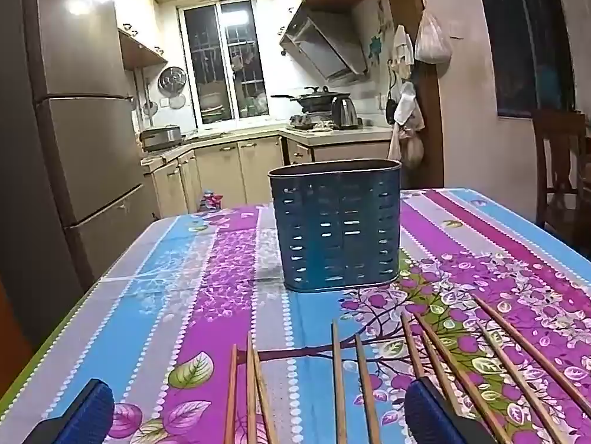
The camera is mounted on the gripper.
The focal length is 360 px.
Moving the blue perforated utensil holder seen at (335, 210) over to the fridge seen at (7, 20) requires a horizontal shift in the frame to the left.
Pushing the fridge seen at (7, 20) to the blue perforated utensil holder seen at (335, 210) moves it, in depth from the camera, closer
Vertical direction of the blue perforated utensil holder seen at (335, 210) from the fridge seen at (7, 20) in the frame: down
